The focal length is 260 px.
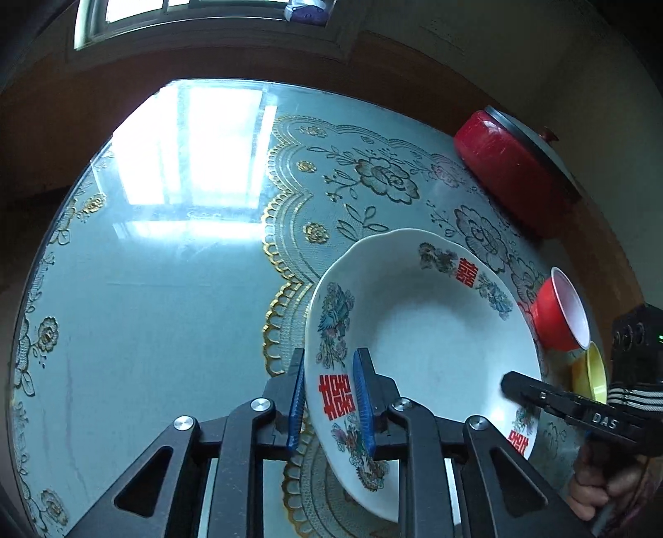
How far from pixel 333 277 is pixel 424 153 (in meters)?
0.366

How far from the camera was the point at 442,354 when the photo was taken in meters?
0.166

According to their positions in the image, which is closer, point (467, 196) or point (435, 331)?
point (435, 331)

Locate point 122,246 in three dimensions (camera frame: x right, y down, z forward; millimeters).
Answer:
(-155, -31, 141)

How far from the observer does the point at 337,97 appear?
409 mm

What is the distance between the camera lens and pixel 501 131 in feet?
1.035

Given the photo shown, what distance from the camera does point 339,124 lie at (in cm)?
32.9

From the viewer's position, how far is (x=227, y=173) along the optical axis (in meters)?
0.207

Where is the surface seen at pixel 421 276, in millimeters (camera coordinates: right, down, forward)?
(68, -8, 181)

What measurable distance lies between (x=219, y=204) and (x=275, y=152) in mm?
103

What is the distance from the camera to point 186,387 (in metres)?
0.117

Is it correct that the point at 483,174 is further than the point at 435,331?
Yes

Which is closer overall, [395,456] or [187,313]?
[395,456]

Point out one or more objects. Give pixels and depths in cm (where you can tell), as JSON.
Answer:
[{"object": "red bowl", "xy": [560, 315]}, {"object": "white glazed plate", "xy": [431, 331], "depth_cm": 17.1}, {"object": "red pot", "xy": [510, 170], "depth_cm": 32.8}, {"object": "round glass-topped table", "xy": [145, 298]}, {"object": "yellow bowl", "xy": [591, 371]}]

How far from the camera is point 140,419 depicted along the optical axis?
0.321ft

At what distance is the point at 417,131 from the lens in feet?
1.439

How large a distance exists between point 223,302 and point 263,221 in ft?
0.245

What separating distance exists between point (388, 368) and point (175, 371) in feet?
0.416
